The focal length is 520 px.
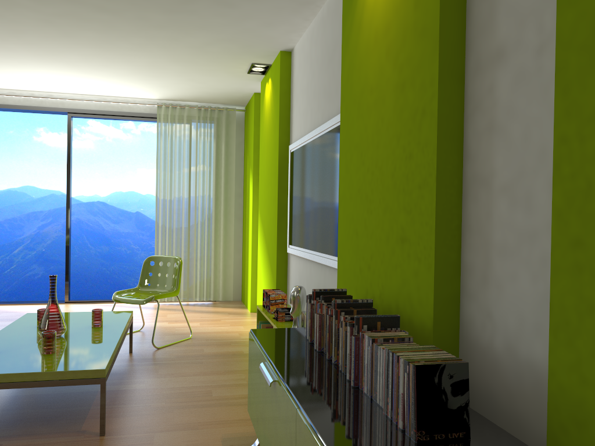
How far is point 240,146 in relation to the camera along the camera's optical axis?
23.0ft

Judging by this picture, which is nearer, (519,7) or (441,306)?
(519,7)

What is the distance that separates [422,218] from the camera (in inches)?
74.0

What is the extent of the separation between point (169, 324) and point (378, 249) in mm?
3675

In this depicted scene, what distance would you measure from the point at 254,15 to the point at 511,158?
281 cm

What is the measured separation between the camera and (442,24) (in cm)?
178

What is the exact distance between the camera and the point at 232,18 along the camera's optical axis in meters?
3.87

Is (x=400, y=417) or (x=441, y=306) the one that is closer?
(x=400, y=417)

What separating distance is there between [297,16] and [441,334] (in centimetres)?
283

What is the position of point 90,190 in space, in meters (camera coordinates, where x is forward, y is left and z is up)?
(12.36, 4.97, 0.77)

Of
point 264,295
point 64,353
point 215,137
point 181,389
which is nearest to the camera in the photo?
point 64,353

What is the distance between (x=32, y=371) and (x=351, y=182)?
6.14 feet

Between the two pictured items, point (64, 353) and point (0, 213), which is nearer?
point (64, 353)

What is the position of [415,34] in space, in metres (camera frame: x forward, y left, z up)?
(1.95, -0.45, 0.72)

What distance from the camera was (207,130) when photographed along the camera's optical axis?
679 centimetres

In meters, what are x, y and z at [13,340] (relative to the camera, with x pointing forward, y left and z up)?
(3.21, 1.77, -0.73)

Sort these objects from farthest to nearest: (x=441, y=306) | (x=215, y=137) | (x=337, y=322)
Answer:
1. (x=215, y=137)
2. (x=337, y=322)
3. (x=441, y=306)

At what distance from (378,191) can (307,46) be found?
216 centimetres

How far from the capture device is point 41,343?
3.15m

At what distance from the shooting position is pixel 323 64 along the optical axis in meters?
3.57

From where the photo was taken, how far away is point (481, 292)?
5.52 ft

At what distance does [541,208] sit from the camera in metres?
1.41

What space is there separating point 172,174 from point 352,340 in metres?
5.41
